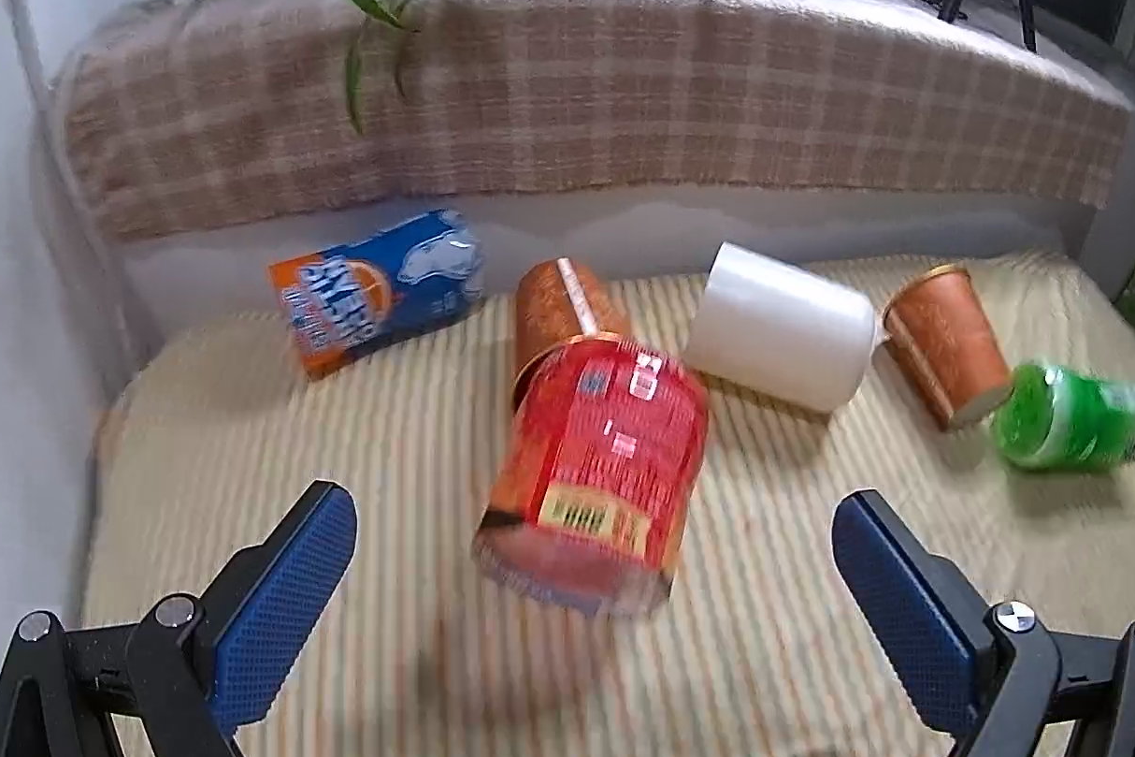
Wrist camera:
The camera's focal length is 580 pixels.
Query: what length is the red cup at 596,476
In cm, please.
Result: 11.5 cm
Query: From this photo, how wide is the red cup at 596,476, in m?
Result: 0.072 m
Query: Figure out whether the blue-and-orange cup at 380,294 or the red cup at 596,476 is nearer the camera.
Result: The red cup
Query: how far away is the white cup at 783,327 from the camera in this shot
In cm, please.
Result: 28.4 cm
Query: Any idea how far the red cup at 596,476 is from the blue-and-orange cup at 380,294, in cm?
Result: 17.4 cm
